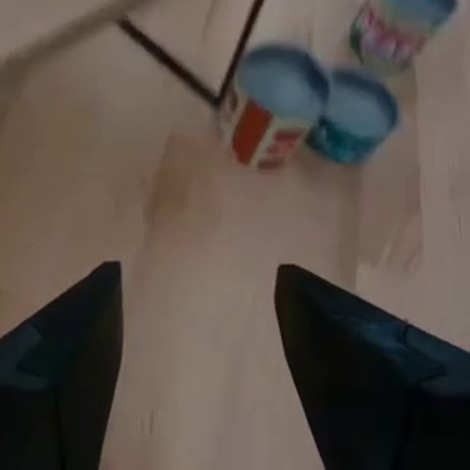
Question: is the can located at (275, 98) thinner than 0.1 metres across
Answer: Yes

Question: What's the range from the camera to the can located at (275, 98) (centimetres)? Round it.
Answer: ~30 centimetres

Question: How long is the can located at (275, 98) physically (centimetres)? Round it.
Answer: ~8 centimetres

